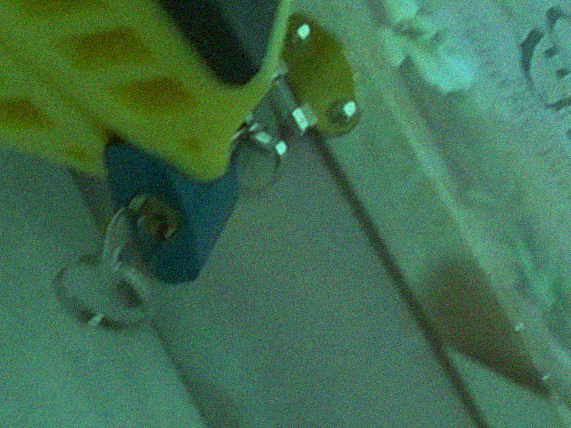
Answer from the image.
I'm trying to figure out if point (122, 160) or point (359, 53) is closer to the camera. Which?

Point (122, 160), I think.

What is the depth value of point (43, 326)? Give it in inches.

Around 6.4 inches.

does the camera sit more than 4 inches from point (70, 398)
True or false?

True.

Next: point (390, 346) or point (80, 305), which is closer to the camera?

It looks like point (390, 346) is nearer.

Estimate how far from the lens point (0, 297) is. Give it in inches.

I'd estimate 6.3 inches.

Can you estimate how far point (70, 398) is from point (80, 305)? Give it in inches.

Around 0.9 inches, point to point.

